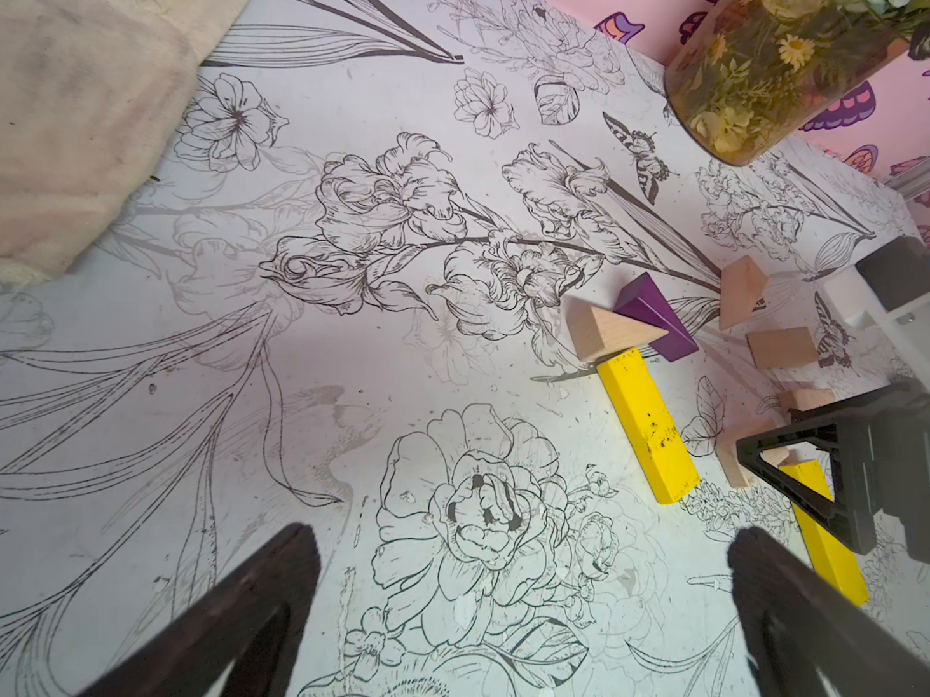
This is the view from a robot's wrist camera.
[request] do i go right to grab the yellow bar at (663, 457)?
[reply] yes
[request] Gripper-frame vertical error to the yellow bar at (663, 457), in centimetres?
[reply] down by 11.3 cm
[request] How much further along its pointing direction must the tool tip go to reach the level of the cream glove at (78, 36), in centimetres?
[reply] 18.3 cm
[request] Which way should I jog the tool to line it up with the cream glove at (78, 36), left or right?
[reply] left
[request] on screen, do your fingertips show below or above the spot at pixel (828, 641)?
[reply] above
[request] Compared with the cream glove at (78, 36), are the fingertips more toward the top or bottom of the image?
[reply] bottom
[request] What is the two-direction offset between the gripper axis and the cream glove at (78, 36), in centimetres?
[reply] left by 22.1 cm, up by 10.5 cm
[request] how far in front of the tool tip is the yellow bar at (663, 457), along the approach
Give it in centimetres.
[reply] 13.9 cm
